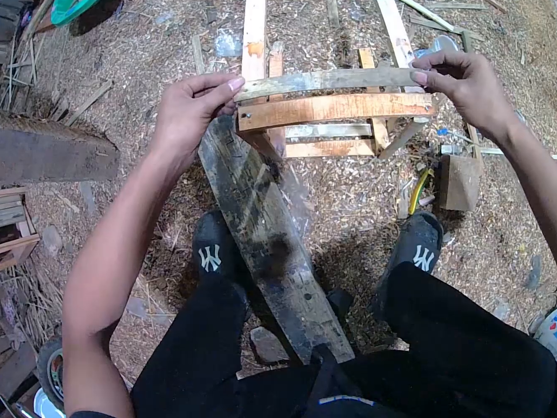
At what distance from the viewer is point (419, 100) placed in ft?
0.839

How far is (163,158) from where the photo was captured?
0.247 meters

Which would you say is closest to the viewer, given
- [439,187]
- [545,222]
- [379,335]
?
[545,222]

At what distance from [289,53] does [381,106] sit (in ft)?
1.135

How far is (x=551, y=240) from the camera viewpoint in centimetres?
17.2

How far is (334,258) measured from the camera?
0.551 m

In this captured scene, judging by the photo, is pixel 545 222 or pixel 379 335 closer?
pixel 545 222

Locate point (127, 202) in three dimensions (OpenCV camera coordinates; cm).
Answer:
(-15.7, -0.6, 23.3)

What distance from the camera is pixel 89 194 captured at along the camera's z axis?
1.879ft

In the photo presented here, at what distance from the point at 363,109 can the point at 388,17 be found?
165 millimetres

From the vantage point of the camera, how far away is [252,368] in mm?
617

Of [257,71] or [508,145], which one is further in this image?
[257,71]

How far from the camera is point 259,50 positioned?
28.5cm

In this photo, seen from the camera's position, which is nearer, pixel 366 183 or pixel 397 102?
pixel 397 102

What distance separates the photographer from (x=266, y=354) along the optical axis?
1.876ft

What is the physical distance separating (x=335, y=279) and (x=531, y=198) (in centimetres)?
43.7

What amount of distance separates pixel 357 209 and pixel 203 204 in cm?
34.1

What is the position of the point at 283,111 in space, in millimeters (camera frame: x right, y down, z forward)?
(3, -110, 278)

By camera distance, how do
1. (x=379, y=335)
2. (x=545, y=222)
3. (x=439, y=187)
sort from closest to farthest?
(x=545, y=222), (x=439, y=187), (x=379, y=335)

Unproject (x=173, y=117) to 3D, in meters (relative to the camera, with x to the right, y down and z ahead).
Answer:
(-0.114, -0.095, 0.246)

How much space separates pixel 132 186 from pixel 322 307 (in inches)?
16.71

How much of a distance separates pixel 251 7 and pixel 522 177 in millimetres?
416

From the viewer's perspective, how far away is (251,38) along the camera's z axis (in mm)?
285
